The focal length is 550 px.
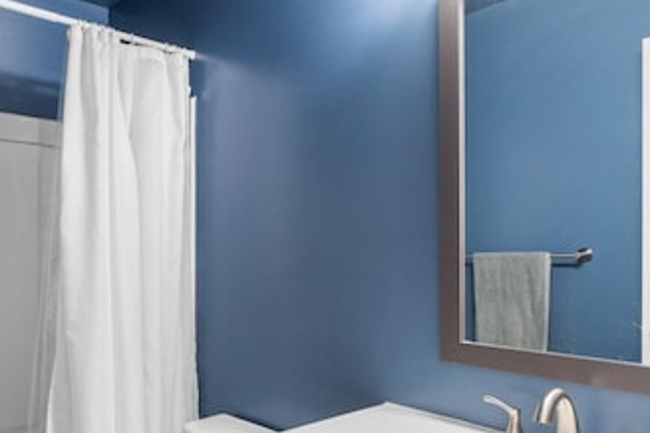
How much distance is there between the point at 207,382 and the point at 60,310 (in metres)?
0.66

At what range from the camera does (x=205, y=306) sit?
2.09m

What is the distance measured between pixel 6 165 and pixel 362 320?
1.77m

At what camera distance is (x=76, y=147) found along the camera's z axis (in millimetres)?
1720

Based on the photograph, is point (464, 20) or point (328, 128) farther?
point (328, 128)

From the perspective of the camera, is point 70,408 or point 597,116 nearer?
point 597,116

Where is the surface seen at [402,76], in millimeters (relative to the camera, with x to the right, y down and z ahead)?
(189, -362, 1526)

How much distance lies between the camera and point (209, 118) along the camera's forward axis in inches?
83.0

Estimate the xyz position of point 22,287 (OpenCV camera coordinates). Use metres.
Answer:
(-1.37, 0.32, 2.33)

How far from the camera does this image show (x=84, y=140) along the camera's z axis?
5.74ft

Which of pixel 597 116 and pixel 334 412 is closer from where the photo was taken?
pixel 597 116

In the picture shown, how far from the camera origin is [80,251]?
5.50 feet

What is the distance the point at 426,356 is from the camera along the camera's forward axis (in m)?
1.43

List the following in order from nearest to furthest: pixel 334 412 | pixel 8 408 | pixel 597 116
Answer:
pixel 597 116, pixel 334 412, pixel 8 408

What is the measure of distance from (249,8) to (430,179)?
3.16 feet

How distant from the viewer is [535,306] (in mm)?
1299

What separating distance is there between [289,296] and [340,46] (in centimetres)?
77

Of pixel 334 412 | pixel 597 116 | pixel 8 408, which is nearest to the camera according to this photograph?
pixel 597 116

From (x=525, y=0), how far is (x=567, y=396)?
857 millimetres

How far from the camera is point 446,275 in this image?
4.60 ft

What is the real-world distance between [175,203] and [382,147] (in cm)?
86

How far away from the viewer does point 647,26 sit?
3.91 feet

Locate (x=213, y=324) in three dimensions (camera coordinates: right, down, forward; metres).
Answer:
(-0.43, 0.41, 2.05)
